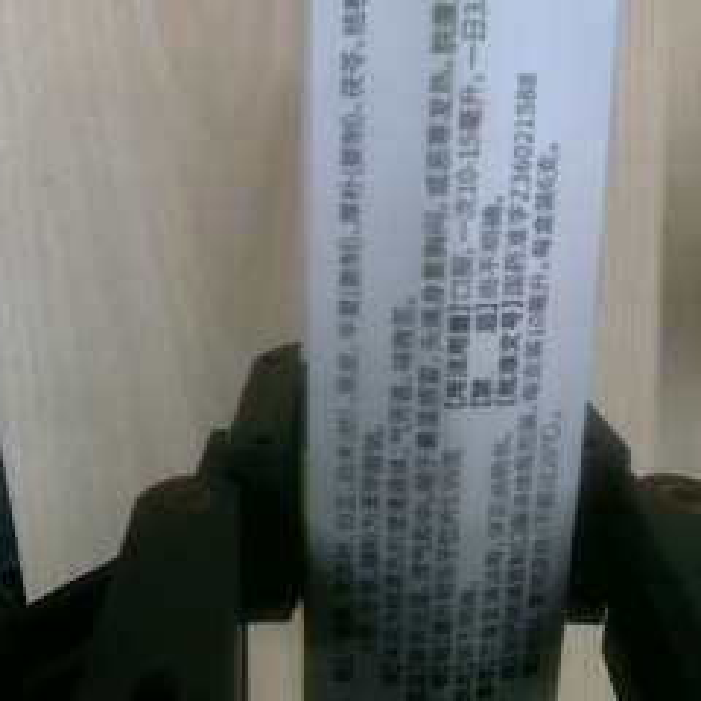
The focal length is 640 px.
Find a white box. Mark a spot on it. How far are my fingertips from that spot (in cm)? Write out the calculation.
Where the fingertips would meet: pixel (387, 387), depth ~ 11.2 cm
White box: pixel (445, 293), depth ~ 6.5 cm
Forward = object depth - fingertip depth = 6.5 - 11.2 = -4.7 cm
Right of the fingertips ~ 0.2 cm
Down from the fingertips ~ -1.2 cm
Total distance = sqrt(forward**2 + right**2 + down**2) = sqrt((-4.7)**2 + 0.2**2 + (-1.2)**2) = 4.9 cm
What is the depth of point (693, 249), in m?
0.16
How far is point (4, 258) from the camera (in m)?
0.15
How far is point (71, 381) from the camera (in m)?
0.16
